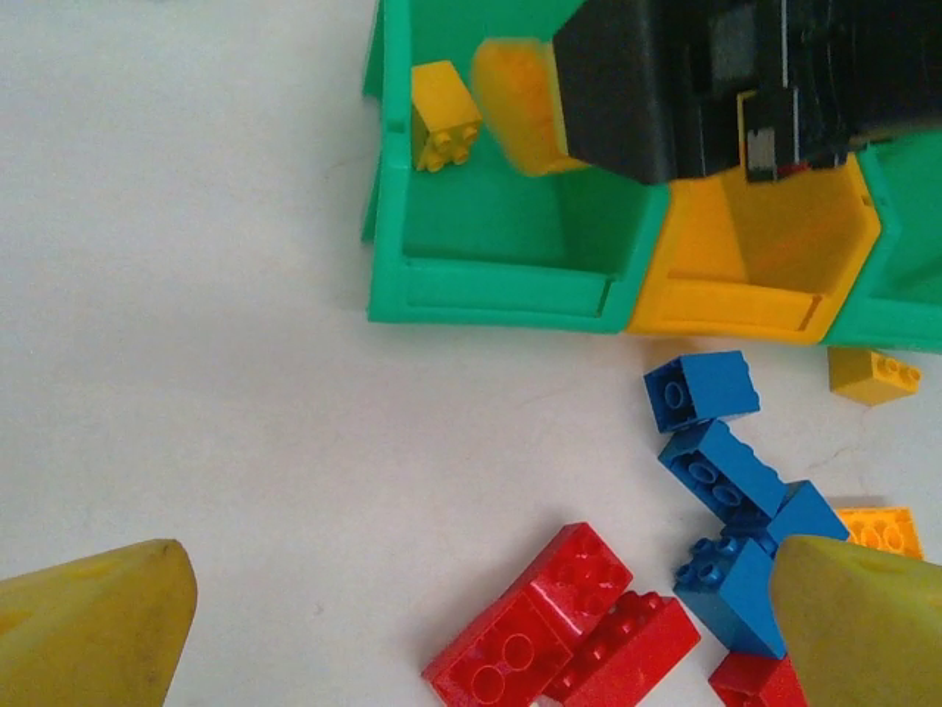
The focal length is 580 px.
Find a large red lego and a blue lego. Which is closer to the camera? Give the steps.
Large red lego: pixel (645, 637), depth ≈ 22.3 cm
Blue lego: pixel (695, 389), depth ≈ 27.2 cm
Comparison: 22.3 < 27.2
Closer: large red lego
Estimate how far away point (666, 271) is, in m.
0.261
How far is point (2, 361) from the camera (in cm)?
21.8
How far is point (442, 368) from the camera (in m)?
0.271
